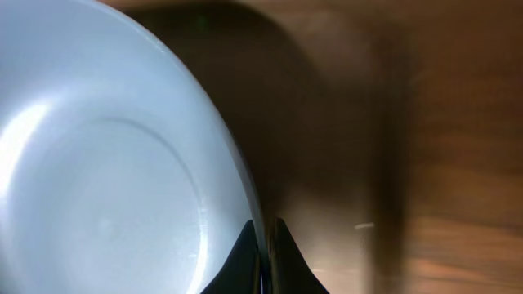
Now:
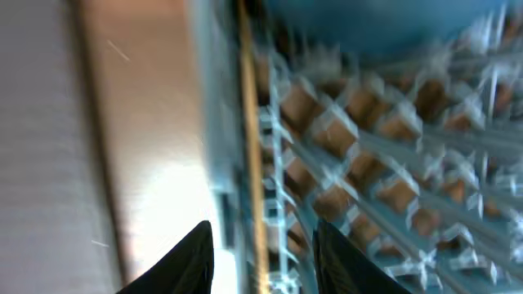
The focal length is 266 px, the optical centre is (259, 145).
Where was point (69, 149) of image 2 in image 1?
out of view
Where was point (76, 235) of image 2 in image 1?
out of view
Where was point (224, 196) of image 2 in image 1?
moved
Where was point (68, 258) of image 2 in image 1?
out of view
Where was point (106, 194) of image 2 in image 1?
out of view
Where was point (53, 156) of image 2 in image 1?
out of view
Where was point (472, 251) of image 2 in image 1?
out of view
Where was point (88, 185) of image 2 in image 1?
out of view
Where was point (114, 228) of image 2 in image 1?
out of view
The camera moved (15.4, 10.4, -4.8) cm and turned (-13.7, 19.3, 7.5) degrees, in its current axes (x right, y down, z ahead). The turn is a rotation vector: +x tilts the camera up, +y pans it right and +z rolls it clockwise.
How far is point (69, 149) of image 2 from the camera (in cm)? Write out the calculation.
In image 1: out of view, so can't triangulate
Estimated depth: about 20.9 cm
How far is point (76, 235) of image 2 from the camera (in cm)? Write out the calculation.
In image 1: out of view, so can't triangulate
Estimated depth: about 22.4 cm
